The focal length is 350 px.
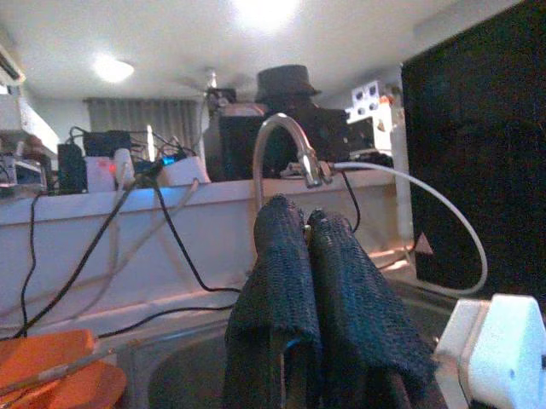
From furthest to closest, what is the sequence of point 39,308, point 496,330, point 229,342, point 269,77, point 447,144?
point 269,77 > point 447,144 > point 39,308 > point 496,330 > point 229,342

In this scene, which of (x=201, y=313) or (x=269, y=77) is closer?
(x=201, y=313)

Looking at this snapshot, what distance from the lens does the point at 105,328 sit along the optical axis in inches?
20.97

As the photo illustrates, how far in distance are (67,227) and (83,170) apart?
11.0 cm

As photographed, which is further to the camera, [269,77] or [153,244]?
[269,77]

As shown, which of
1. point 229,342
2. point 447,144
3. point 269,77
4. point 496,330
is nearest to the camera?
point 229,342

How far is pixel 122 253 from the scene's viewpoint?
53.4 cm

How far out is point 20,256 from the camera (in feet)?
1.559

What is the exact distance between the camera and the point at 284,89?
0.766 meters

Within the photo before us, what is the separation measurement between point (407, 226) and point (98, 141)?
588mm

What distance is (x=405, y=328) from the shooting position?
6.0cm

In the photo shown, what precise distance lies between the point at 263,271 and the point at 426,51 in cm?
67.2

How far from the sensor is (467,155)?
1.820 feet

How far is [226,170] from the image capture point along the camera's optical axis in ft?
2.283

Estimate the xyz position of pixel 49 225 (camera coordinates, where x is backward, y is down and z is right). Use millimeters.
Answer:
(-488, 28, -326)

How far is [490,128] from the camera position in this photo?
0.518m

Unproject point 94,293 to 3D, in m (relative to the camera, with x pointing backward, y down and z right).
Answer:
(-0.525, 0.135, -0.280)

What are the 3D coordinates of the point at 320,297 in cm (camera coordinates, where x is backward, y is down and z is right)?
(-6.8, 1.8, 0.9)

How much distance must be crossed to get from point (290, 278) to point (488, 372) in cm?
9.5

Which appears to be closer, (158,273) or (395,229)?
(158,273)

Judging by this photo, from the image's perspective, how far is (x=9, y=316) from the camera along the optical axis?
47.2cm

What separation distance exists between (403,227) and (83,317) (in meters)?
0.594

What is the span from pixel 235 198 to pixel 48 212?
0.283 m
